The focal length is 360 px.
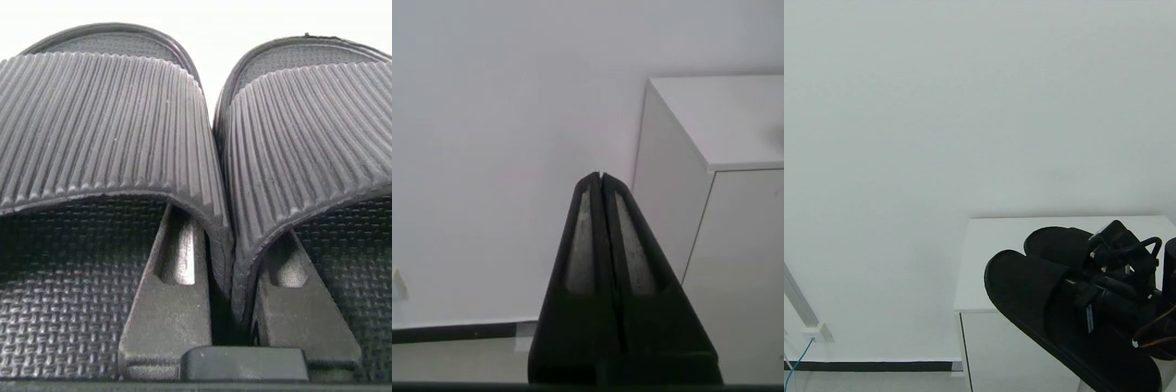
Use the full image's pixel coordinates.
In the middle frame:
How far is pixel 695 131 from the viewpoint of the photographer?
432mm

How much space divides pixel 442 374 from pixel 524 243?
437mm

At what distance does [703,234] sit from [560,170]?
0.33 meters

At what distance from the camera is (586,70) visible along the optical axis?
57.1cm

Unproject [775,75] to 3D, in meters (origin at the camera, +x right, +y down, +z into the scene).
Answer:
(0.307, -0.197, 0.600)

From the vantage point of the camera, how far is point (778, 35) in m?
0.58

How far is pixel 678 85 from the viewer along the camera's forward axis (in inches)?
21.86

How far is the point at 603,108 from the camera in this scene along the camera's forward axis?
0.61m

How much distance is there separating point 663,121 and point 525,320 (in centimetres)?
68.3

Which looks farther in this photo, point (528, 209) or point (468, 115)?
point (528, 209)

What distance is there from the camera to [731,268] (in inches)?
18.82

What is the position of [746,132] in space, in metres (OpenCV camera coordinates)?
(0.187, -0.075, 0.432)

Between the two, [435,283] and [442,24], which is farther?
[435,283]

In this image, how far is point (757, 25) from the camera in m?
0.57

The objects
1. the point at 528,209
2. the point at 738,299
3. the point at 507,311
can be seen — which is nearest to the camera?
the point at 738,299

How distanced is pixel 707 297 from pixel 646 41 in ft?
1.29

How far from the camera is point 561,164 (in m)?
0.67

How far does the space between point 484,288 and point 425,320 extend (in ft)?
0.70

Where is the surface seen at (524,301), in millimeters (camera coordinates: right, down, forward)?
(-165, 271, 912)

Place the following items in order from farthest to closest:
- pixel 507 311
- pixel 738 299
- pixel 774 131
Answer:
pixel 507 311, pixel 738 299, pixel 774 131

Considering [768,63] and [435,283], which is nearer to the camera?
[768,63]

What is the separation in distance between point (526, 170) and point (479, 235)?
0.20 m

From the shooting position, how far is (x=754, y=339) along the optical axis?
0.63 meters
